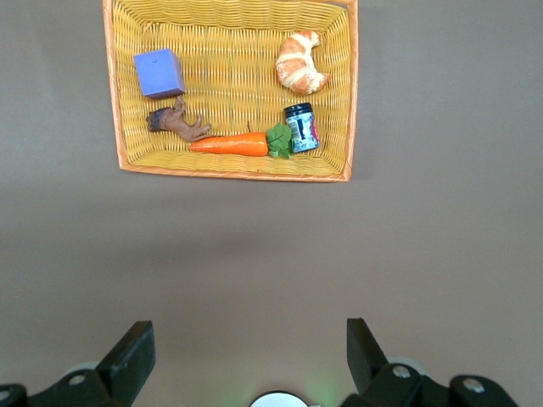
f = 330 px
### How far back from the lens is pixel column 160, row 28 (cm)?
Somewhere near 56.2 cm.

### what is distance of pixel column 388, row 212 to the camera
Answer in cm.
Pixel column 388, row 212 sits about 62.4 cm away.

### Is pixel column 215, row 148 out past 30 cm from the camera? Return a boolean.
true

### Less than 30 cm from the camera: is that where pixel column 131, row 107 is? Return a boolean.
false

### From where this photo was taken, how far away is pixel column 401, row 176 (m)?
0.611 m from the camera.

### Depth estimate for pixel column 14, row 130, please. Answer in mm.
Looks like 606 mm.

